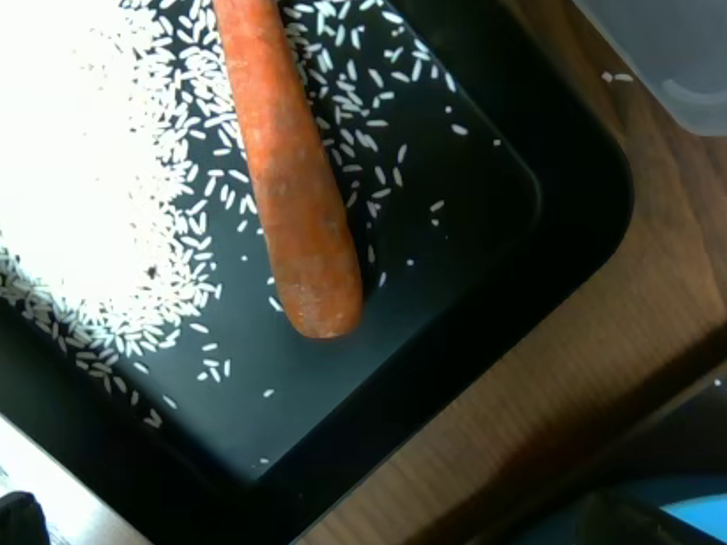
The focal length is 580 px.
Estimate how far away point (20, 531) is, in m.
0.091
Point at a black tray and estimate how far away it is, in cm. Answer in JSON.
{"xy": [220, 505], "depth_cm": 21.9}
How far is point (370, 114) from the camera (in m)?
0.196
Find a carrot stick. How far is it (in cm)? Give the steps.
Location: (301, 213)
Opposite edges: (250, 173), (324, 155)
Size in the image = sqrt((324 - 250)**2 + (173 - 155)**2) = 76 px
True size ~ 2.4 cm
Distance from the camera = focal length * true size / size in the image = 580 * 2.4 / 76 = 18.3 cm
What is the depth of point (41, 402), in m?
0.188
